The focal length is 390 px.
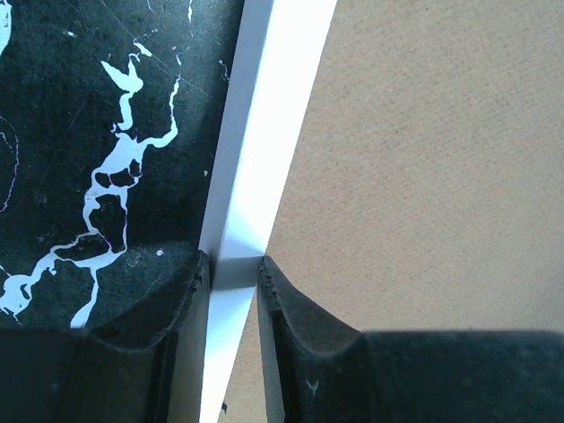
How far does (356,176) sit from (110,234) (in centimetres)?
9.5

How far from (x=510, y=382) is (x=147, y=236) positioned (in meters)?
0.137

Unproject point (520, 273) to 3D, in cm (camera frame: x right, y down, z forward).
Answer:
(12.9, 3.4, 22.5)

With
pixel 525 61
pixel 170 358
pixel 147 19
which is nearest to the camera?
pixel 170 358

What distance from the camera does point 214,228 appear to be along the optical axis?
13.4 centimetres

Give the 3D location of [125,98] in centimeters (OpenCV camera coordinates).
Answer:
(-5.1, -3.7, 12.1)

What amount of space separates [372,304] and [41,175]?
153 millimetres

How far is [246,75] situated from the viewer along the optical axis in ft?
0.367

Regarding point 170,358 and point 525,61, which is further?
point 525,61

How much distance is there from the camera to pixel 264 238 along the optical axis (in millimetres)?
136

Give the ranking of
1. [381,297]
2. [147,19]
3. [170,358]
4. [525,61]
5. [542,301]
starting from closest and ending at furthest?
[170,358] < [147,19] < [525,61] < [381,297] < [542,301]

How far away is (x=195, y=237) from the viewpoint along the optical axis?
0.158 meters

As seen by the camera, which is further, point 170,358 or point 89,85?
point 89,85

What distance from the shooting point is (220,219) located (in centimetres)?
13.0

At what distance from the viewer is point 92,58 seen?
0.112 meters

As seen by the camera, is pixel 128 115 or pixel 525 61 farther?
pixel 525 61

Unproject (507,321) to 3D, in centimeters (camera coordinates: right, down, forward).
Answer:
(13.5, 6.6, 24.7)

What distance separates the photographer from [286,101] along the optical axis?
0.112 m

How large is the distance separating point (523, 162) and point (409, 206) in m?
0.057

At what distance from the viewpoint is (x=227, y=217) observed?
0.414 ft

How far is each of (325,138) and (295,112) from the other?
2.2 cm

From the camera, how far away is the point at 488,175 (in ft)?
0.572

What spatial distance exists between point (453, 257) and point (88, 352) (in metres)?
0.186
